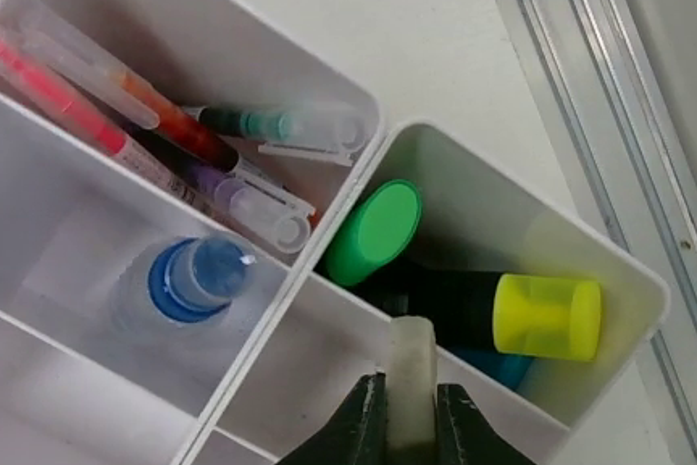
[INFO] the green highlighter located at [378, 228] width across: 1.7 cm
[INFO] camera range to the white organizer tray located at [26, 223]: 22.7 cm
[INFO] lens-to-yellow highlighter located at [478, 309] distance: 21.3 cm
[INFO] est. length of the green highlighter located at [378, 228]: 3.6 cm
